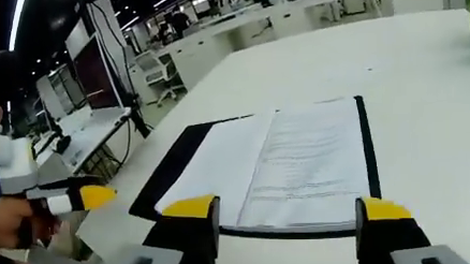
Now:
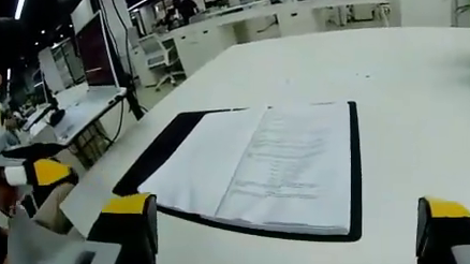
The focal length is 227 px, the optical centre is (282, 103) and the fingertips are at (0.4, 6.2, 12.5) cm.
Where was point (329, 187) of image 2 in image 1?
[347, 182]
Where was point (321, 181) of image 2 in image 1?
[338, 178]
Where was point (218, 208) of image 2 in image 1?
[239, 217]
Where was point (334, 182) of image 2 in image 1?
[351, 177]
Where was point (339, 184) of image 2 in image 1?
[357, 179]
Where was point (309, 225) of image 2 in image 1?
[332, 223]
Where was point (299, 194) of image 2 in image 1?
[319, 193]
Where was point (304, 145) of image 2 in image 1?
[317, 144]
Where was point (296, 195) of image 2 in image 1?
[316, 195]
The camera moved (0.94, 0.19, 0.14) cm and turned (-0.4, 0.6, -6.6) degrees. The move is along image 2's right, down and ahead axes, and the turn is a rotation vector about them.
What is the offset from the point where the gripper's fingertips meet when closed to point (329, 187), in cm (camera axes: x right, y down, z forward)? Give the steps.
Match in image 1: (347, 182)
Lens distortion: small
Corrected for the turn = (347, 182) rotated by (0.4, -0.6, 6.6) degrees = (335, 187)
Parallax in x = 335 - 329 = 6 px, too small to triangulate
Estimated depth ~ 29.1 cm
Right of the camera ~ 6.5 cm
Down from the camera ~ 11.4 cm
From the fingertips = (right, down, depth) - fingertips = (6.5, 11.4, 29.1) - (0.4, 6.2, 12.5) = (6.1, 5.2, 16.6) cm
Would closing now pinch that exact spot? no
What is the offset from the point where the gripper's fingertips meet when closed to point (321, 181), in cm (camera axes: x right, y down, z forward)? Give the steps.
Match in image 1: (338, 178)
Lens distortion: small
Corrected for the turn = (338, 178) rotated by (0.4, -0.6, 6.6) degrees = (327, 182)
Parallax in x = 327 - 321 = 6 px, too small to triangulate
Estimated depth ~ 30.3 cm
Right of the camera ~ 5.4 cm
Down from the camera ~ 11.0 cm
From the fingertips = (right, down, depth) - fingertips = (5.4, 11.0, 30.3) - (0.4, 6.2, 12.5) = (5.0, 4.8, 17.8) cm
Would closing now pinch that exact spot? no
